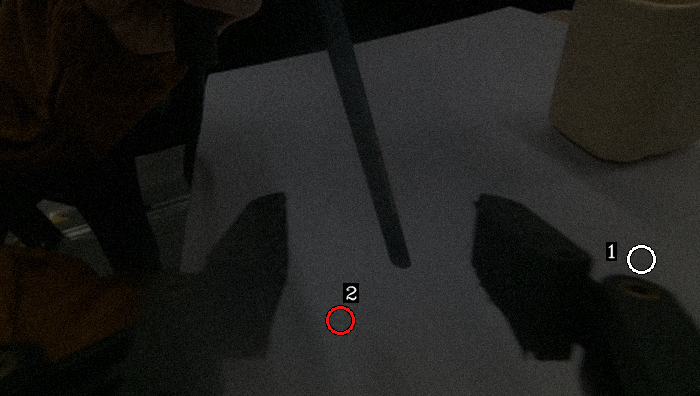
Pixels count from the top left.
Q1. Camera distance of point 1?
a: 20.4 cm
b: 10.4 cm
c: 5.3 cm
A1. a

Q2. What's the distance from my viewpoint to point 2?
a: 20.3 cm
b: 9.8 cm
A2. a

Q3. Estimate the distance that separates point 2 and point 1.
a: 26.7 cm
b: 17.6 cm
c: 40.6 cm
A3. b

